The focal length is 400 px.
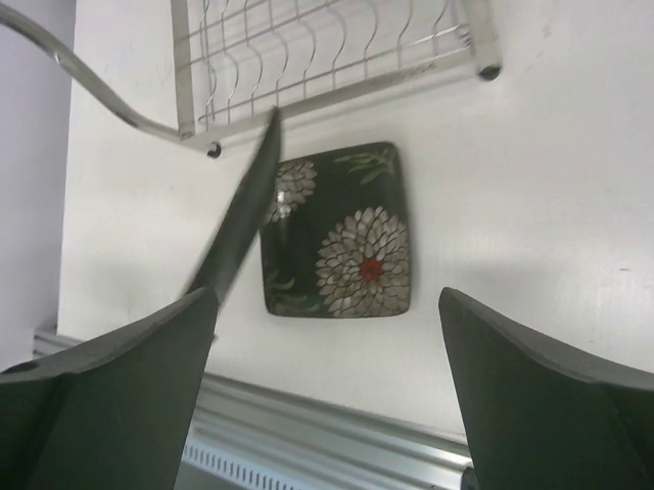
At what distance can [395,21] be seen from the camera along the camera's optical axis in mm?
412

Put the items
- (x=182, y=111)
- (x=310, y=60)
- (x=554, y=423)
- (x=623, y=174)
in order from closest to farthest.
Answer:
(x=554, y=423)
(x=623, y=174)
(x=310, y=60)
(x=182, y=111)

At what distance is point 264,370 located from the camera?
0.533m

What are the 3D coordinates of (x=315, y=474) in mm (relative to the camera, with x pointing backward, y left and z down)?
(-489, 16, 277)

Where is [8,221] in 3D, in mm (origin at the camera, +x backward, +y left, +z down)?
(-720, 584, -54)

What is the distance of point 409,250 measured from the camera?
422 millimetres

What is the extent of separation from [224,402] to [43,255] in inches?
20.14

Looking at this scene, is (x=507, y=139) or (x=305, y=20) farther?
(x=305, y=20)

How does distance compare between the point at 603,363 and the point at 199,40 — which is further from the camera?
the point at 199,40

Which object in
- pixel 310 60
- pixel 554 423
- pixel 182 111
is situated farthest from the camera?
pixel 182 111

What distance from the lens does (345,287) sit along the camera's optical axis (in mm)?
468

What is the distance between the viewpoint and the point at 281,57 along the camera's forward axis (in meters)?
0.477

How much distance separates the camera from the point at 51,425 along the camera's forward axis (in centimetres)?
6.3

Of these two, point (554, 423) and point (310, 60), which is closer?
point (554, 423)

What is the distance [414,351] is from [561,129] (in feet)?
0.886

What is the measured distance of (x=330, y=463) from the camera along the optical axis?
480mm

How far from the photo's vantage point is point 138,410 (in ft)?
0.300

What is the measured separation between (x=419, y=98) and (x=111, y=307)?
1.959ft

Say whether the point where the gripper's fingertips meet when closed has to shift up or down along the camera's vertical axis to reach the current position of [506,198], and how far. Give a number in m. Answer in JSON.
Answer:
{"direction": "up", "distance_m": 0.070}

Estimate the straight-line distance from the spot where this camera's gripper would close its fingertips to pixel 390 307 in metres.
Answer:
0.293

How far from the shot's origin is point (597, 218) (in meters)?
0.365

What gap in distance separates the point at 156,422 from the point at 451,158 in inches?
15.69

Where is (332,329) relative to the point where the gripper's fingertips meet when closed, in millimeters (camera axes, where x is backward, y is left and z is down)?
(-338, -7, 79)

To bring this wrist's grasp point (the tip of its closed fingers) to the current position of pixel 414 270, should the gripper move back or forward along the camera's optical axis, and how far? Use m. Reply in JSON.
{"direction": "forward", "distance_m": 0.294}

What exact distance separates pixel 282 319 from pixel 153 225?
11.19 inches

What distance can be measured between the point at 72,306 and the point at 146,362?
30.70 inches

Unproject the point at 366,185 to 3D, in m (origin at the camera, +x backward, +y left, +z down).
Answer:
(-0.459, -0.044, -0.075)
